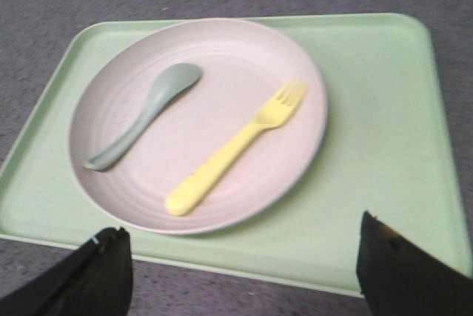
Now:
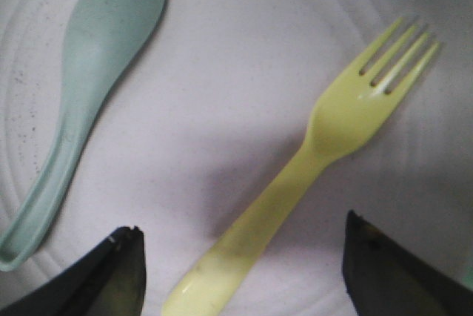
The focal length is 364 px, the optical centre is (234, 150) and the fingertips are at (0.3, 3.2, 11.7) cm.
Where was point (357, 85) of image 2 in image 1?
[275, 103]
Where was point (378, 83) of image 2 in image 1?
[284, 102]
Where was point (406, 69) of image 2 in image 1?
[294, 96]
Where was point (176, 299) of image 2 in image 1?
[176, 191]
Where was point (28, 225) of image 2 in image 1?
[106, 155]
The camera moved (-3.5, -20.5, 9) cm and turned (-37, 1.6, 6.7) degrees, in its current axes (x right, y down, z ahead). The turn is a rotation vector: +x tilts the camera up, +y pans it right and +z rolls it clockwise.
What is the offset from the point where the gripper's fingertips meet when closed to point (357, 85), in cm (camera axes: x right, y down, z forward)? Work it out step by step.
Same point in image 1: (275, 103)
Lens distortion: small
Corrected for the turn = (275, 103) rotated by (37, -1.6, -6.7) degrees = (252, -211)
Parallax in y = -211 - 85 = -296 px
Pixels from centre = -211 - 150 = -361 px
Depth = (focal length * move down - pixels from centre * move ahead) / parallax = (364 * (-20.5) - (-361) * 9) / (-296) = (-7462 - (-3249)) / (-296) = -4213 / (-296) = 14.2 cm
Right of the camera = (x - centre x) * depth / focal length = (357 - 234) * 14.2 / 364 = 4.8 cm
Down from the camera = (y - centre y) * depth / focal length = (85 - 150) * 14.2 / 364 = -2.5 cm
Offset = (right, down, depth) - fingertips = (4.8, -2.5, 14.2) - (0.3, 3.2, 11.7) = (4.5, -5.7, 2.5) cm
Between the fingers? no
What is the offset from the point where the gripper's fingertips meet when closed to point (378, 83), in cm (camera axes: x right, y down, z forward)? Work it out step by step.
Same point in image 1: (284, 102)
Lens distortion: small
Corrected for the turn = (284, 102) rotated by (37, -1.6, -6.7) degrees = (265, -215)
Parallax in y = -215 - 83 = -298 px
Pixels from centre = -215 - 150 = -365 px
Depth = (focal length * move down - pixels from centre * move ahead) / parallax = (364 * (-20.5) - (-365) * 9) / (-298) = (-7462 - (-3285)) / (-298) = -4177 / (-298) = 14.0 cm
Right of the camera = (x - centre x) * depth / focal length = (378 - 234) * 14.0 / 364 = 5.5 cm
Down from the camera = (y - centre y) * depth / focal length = (83 - 150) * 14.0 / 364 = -2.6 cm
Offset = (right, down, depth) - fingertips = (5.5, -2.6, 14.0) - (0.3, 3.2, 11.7) = (5.2, -5.8, 2.3) cm
Between the fingers? no
